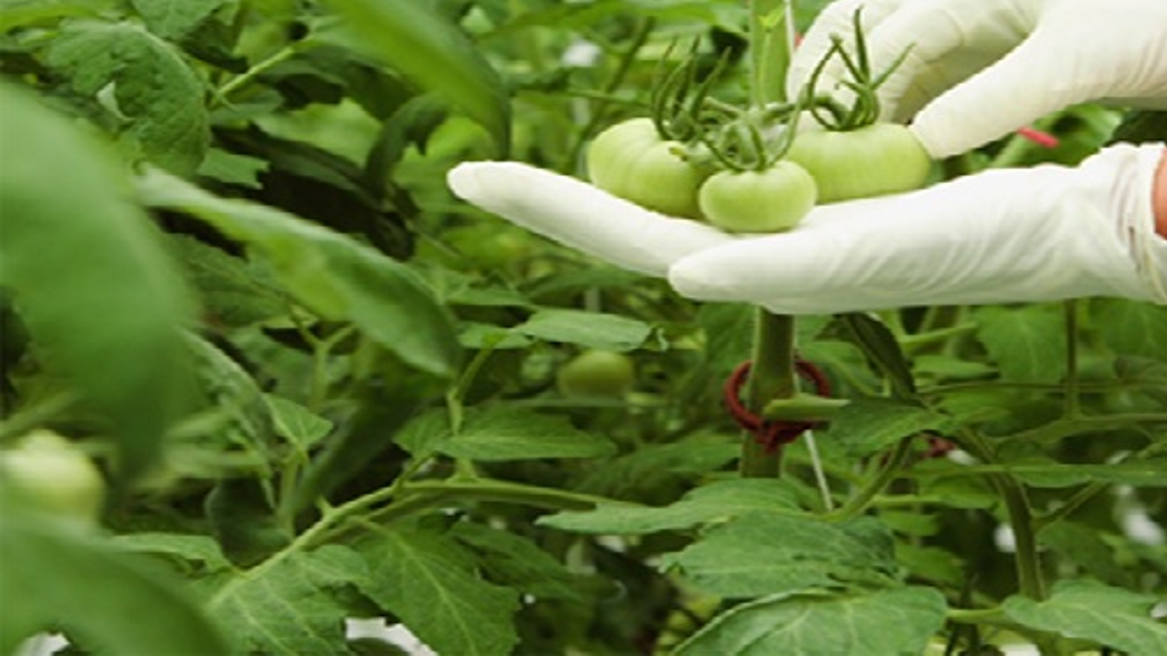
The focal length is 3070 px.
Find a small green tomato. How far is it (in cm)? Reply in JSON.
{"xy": [860, 160], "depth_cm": 96.8}
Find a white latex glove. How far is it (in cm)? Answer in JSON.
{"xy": [879, 236], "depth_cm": 92.5}
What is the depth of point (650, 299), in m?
1.301
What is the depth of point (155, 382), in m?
0.535
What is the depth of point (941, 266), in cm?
93.5
